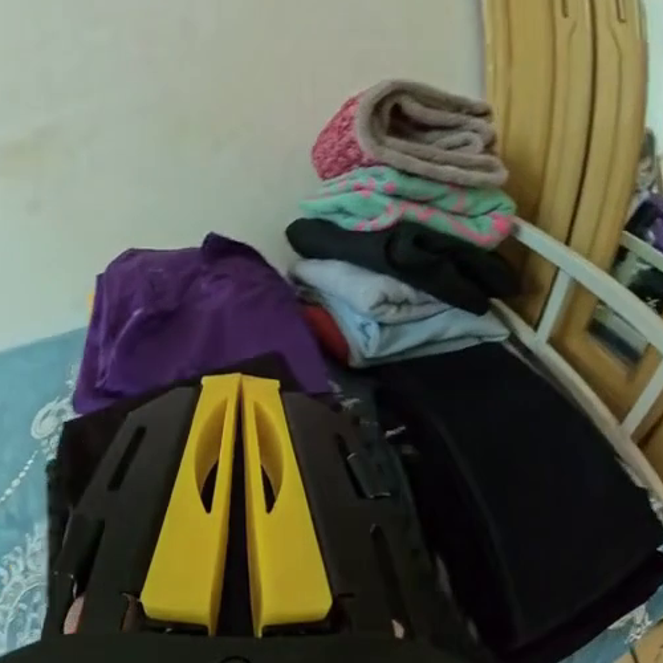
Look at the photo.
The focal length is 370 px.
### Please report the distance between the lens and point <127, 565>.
Close to 5.1cm.

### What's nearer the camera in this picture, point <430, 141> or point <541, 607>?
That would be point <541, 607>.

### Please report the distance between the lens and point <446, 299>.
About 52.6cm from the camera.

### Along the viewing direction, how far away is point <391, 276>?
I'd estimate 50.2cm.

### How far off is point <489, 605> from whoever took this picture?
Roughly 26.1cm from the viewpoint.

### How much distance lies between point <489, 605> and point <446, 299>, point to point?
Straight line: 38.1cm.

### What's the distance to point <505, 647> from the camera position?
22.9cm.

